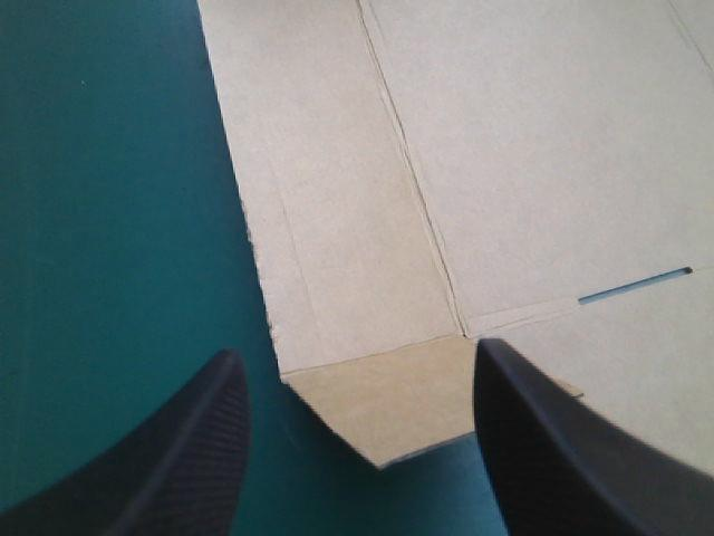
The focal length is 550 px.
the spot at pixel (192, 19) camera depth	14.1 inches.
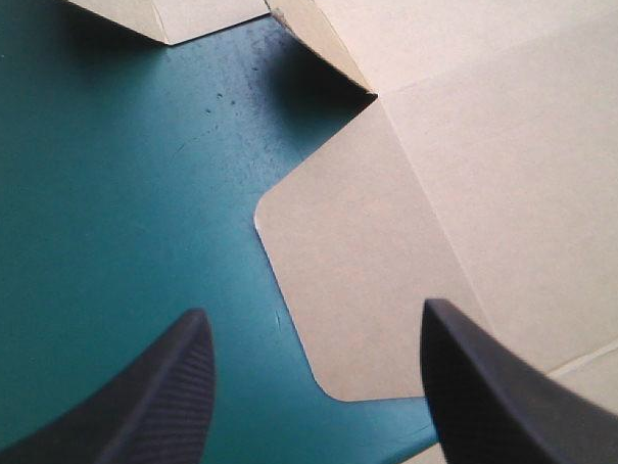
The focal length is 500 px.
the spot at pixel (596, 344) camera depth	10.8 inches.
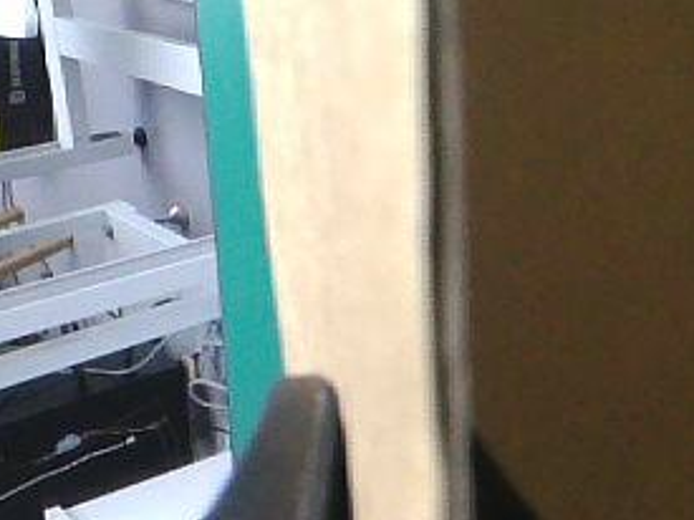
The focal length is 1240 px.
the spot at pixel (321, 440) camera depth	4.1 inches.
